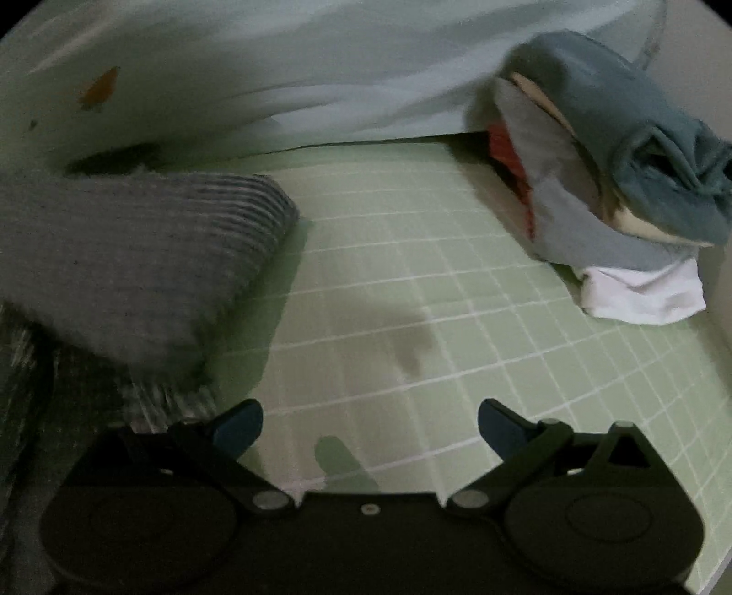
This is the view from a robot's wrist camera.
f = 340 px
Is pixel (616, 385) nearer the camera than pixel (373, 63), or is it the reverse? Pixel (616, 385)
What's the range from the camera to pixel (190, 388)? 0.187 m
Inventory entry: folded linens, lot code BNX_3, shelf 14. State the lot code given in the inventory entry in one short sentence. The lot code is BNX_3.
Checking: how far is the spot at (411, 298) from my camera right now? 0.262 m
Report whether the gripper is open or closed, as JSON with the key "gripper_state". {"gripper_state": "open"}
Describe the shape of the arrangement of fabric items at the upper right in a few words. A folded, uneven stack
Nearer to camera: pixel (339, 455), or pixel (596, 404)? Pixel (339, 455)
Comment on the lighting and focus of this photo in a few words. Dim lighting, slightly blurry
